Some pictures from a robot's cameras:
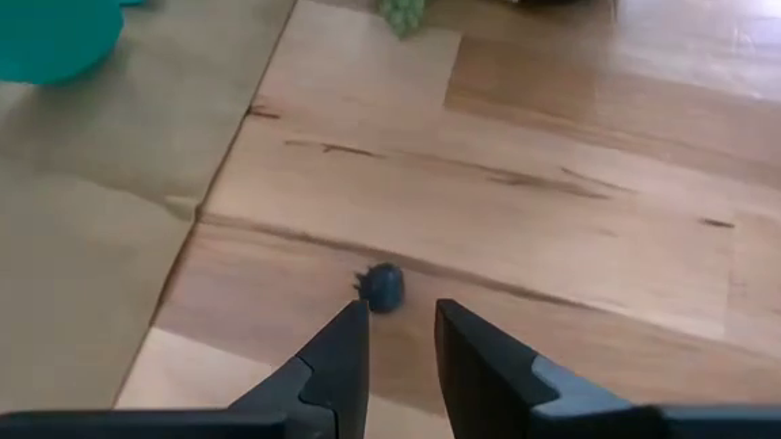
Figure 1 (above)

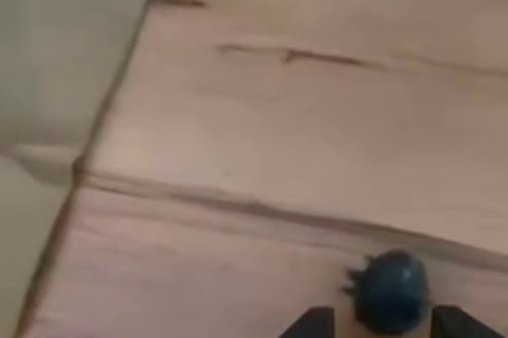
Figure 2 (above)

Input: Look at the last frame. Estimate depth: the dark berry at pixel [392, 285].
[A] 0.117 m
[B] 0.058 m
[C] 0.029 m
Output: A
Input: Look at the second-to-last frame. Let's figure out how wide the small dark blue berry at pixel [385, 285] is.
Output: 0.016 m
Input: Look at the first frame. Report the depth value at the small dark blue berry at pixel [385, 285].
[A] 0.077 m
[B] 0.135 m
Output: B
